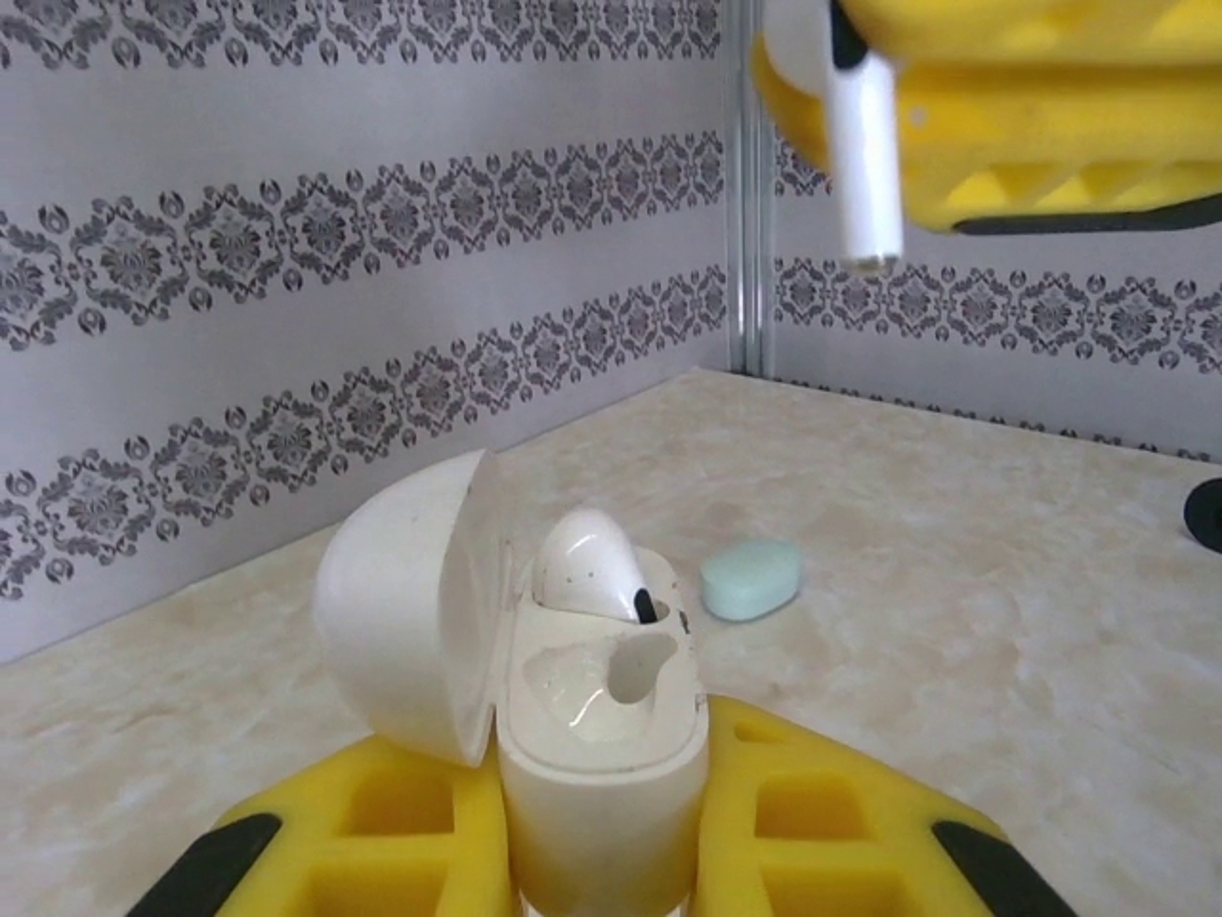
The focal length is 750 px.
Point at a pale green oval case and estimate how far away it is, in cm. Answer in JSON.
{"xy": [753, 581], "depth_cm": 40.0}
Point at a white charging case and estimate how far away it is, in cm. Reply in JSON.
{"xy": [596, 765], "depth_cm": 6.6}
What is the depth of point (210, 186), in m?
0.45
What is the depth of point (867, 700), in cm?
34.3
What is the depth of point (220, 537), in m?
0.50
